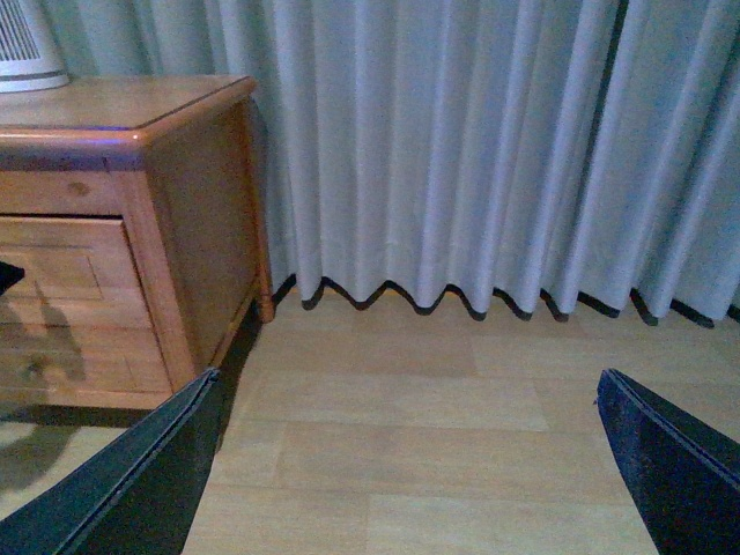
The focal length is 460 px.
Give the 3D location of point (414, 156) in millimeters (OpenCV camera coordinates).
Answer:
(86, -248, 901)

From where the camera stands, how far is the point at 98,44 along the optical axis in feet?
2.590

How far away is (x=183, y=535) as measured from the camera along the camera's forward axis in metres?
0.084

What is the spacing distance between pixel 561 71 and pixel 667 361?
0.618 meters

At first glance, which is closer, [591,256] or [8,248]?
[8,248]

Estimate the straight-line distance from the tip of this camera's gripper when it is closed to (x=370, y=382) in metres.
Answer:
0.808

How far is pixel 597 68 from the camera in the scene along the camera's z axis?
0.773m

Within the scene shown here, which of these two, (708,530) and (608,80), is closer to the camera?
(708,530)

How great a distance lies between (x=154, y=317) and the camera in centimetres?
58.6

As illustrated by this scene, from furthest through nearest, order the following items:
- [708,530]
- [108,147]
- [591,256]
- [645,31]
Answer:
[591,256]
[645,31]
[108,147]
[708,530]

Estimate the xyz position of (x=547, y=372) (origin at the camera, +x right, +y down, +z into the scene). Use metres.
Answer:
(0.353, 0.179, 0.914)

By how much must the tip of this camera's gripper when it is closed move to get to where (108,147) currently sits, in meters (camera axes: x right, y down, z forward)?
(-0.277, -0.162, 0.368)

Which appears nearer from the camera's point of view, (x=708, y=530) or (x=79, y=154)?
(x=708, y=530)

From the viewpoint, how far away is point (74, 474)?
0.069m

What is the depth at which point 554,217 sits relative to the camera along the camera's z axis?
2.950ft

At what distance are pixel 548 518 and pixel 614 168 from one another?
655 millimetres

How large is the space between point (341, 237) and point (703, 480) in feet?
3.125

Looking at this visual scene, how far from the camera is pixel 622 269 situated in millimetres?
979

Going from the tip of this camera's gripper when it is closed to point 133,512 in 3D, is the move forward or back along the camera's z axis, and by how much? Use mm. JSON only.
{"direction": "back", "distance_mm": 31}

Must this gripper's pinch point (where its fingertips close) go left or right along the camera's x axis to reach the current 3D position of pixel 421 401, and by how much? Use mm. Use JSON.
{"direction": "right", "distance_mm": 86}

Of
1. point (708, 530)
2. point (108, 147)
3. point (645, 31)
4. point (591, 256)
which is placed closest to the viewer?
point (708, 530)

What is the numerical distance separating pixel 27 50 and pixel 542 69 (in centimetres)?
81.9

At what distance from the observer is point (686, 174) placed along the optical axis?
0.886 meters

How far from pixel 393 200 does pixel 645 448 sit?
2.936 feet

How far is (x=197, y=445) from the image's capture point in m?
0.088

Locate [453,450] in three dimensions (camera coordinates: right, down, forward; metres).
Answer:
(0.136, 0.274, 0.751)

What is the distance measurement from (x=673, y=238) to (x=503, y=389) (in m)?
0.471
